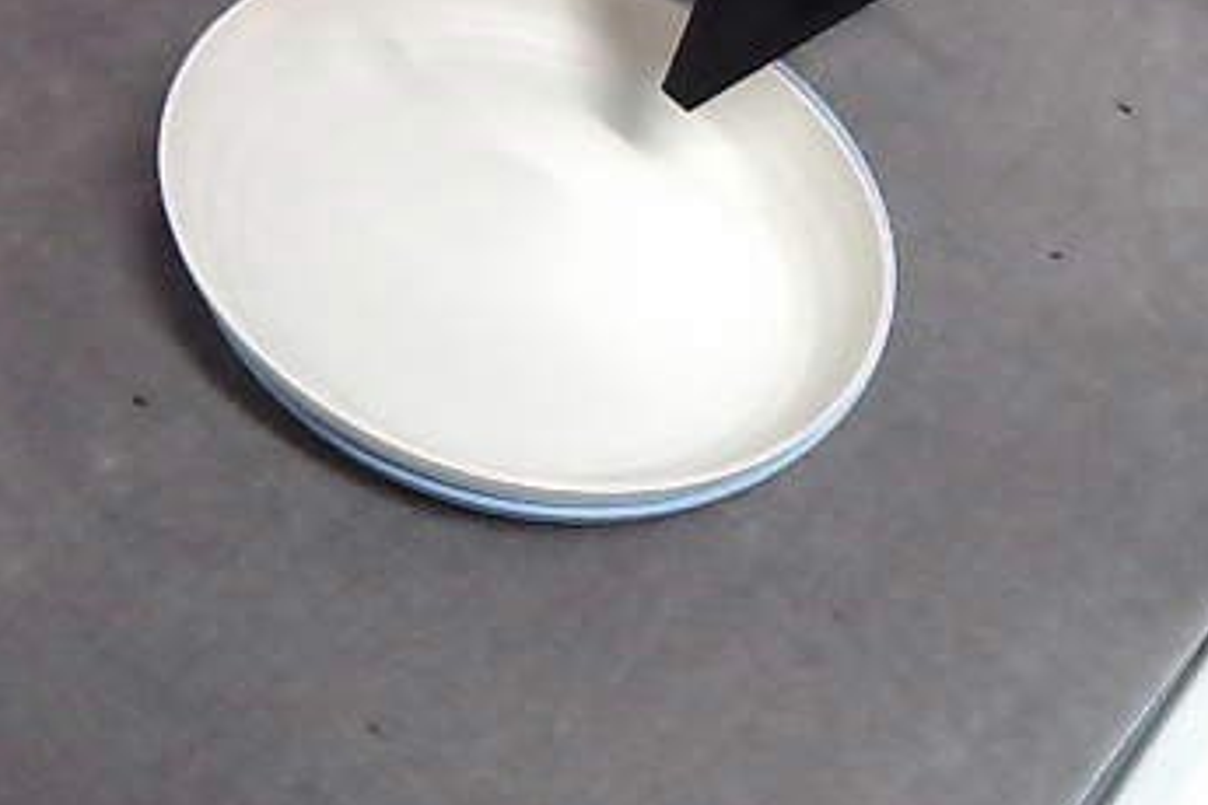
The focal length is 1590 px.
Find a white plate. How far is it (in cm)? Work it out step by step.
Pixel: (519, 222)
Edge pixels: (164, 101), (876, 368)
Apparent span = √((876 − 164)² + (368 − 101)²) = 760 px
Physical span ≈ 20.4 cm
Depth = focal length × physical span ÷ apparent span = 1590 × 20.4 ÷ 760 = 42.7 cm
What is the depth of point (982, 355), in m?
0.493
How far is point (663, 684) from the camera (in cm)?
41.1
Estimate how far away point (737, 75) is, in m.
0.466
